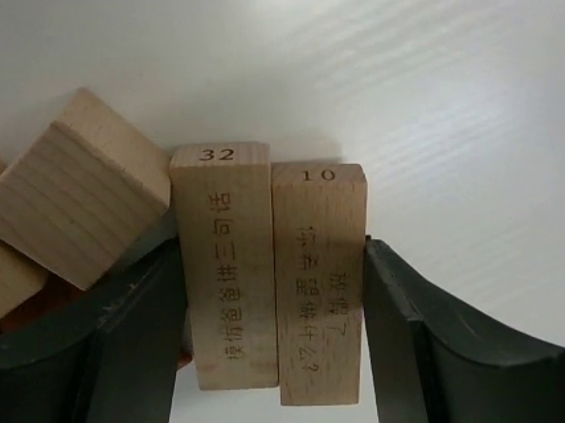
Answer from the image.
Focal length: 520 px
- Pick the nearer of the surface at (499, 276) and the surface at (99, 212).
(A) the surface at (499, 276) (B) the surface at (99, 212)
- (B)
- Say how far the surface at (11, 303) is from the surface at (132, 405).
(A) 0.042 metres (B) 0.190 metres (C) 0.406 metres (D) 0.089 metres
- (A)
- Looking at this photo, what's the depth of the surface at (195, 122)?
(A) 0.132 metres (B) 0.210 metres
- (A)
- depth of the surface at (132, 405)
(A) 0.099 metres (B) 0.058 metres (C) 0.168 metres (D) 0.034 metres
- (A)
